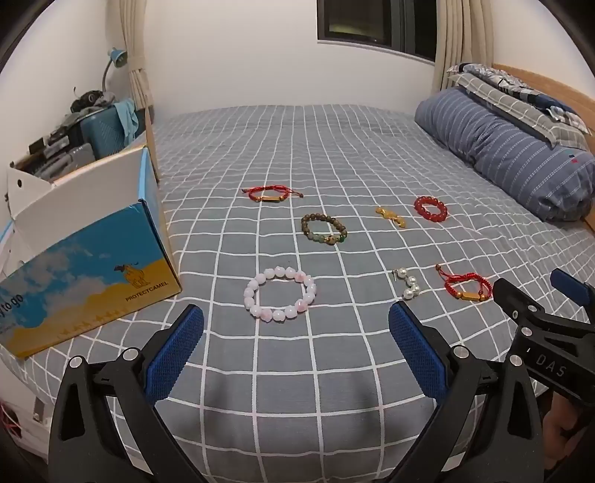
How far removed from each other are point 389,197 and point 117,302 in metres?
0.441

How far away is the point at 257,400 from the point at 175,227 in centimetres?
27.1

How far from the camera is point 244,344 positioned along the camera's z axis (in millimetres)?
187

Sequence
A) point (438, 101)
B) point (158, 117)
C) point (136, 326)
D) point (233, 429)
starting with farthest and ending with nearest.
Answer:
point (158, 117) → point (438, 101) → point (136, 326) → point (233, 429)

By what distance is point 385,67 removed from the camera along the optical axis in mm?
901

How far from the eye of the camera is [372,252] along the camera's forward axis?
275mm

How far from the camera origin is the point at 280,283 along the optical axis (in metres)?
0.244

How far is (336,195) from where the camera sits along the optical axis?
1.282 ft

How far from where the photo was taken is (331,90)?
1012 millimetres

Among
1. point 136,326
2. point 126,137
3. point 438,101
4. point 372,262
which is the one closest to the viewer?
point 136,326

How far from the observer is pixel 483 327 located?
0.176 m

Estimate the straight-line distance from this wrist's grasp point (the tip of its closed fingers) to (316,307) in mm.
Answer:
97

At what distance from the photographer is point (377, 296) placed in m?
0.227

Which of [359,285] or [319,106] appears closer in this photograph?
[359,285]

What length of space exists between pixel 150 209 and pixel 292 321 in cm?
16.9

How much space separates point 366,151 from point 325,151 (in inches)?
5.23

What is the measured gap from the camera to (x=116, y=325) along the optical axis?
18.3 centimetres

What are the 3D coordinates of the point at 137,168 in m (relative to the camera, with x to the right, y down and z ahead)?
(-0.268, -0.128, 0.303)

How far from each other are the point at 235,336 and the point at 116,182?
328 mm

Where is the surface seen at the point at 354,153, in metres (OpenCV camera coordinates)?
(0.173, -0.269, 0.626)

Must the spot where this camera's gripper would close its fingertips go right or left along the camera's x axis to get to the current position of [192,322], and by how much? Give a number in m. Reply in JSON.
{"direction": "left", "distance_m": 0.048}

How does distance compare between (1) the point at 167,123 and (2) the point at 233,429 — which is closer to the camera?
(2) the point at 233,429

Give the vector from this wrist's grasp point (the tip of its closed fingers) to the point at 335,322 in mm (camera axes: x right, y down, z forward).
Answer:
(37, 39, 74)

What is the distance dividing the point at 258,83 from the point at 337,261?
115.2 centimetres

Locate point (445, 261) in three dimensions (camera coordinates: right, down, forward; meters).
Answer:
(0.202, 0.024, 0.261)

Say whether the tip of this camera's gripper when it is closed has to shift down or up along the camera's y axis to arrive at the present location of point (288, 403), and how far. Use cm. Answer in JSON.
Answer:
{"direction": "down", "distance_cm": 8.7}
